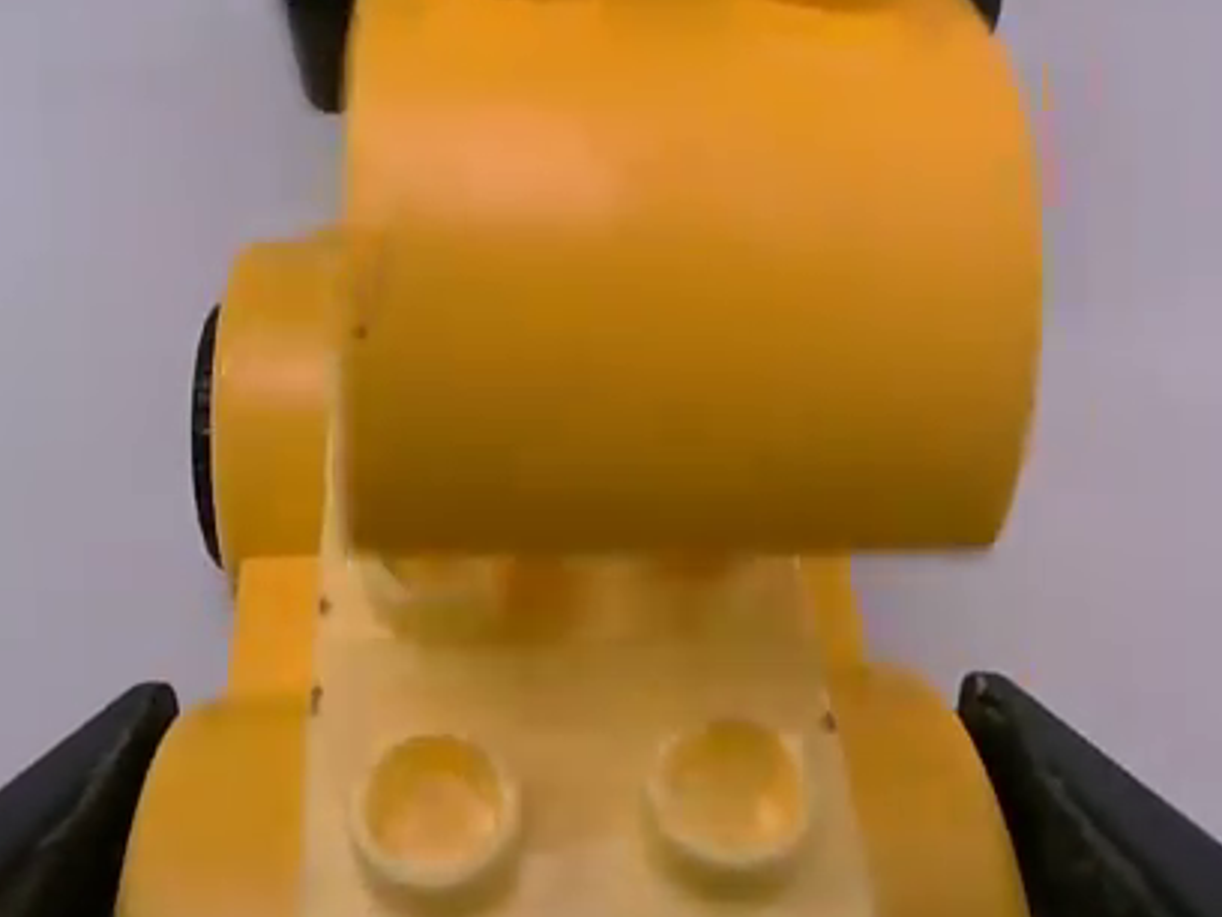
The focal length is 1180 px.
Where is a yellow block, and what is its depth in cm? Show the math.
Location: (693, 289)
Opposite edges: (348, 158), (1028, 158)
Apparent size = 1028 - 348 = 680 px
Actual size ~ 3.1 cm
Depth = focal length * actual size / apparent size = 1180 * 3.1 / 680 = 5.4 cm
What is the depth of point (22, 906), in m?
0.067
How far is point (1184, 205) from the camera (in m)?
0.164
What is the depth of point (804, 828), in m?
0.067
